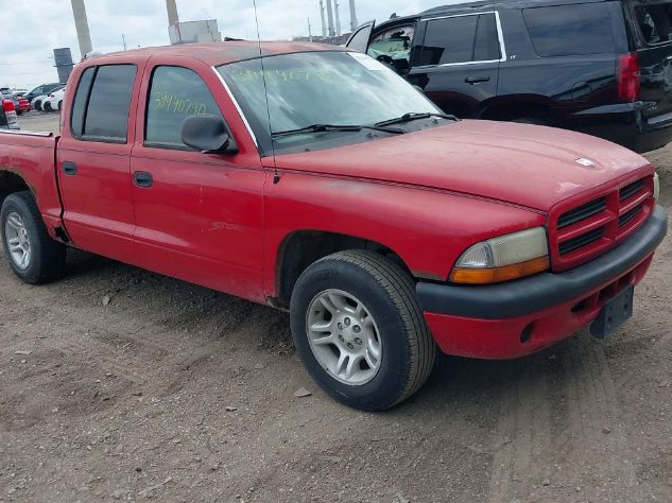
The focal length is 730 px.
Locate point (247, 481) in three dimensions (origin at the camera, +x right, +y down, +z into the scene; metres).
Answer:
(-0.38, 0.98, 3.13)

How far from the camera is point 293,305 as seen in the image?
3724 millimetres

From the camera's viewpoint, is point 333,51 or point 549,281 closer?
point 549,281

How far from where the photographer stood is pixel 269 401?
150 inches

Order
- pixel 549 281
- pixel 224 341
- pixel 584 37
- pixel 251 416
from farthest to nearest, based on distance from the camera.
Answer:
1. pixel 584 37
2. pixel 224 341
3. pixel 251 416
4. pixel 549 281

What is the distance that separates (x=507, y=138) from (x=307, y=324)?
1.48 meters

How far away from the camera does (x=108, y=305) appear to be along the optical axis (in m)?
5.40

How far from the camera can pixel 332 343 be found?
367cm

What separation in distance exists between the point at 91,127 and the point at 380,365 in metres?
2.80

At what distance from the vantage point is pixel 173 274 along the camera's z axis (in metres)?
4.54

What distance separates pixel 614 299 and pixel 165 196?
2533 mm

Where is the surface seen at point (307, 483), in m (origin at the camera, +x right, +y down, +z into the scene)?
(-0.12, 0.98, 3.10)

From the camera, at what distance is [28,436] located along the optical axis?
11.8ft

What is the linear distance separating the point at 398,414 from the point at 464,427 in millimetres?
319

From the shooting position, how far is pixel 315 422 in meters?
3.57

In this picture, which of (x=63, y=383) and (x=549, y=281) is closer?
(x=549, y=281)

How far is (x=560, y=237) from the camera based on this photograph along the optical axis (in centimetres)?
315

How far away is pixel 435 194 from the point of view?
3.21 m

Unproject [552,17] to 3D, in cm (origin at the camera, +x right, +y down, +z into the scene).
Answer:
(201, -218, 687)

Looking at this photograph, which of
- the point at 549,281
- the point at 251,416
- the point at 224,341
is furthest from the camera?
the point at 224,341

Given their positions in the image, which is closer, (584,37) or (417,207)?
(417,207)

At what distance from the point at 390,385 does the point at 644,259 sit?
1.46 m

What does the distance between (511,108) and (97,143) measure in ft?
13.3
